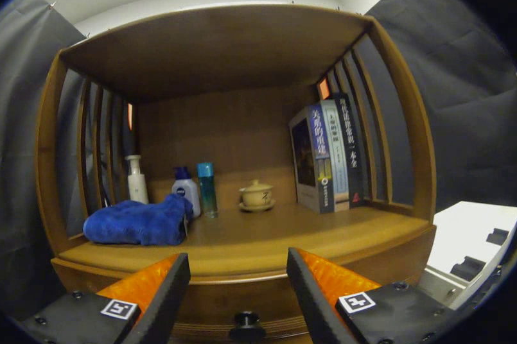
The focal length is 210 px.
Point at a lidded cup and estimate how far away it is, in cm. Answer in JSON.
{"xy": [257, 194], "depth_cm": 49.1}
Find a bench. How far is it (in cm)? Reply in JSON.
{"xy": [269, 239], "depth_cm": 28.1}
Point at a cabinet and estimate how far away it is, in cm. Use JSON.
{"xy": [237, 142], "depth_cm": 57.2}
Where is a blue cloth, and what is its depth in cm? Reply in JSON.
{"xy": [137, 223], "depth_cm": 27.6}
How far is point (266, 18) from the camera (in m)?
0.261
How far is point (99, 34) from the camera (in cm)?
21.8
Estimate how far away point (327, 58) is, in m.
0.400
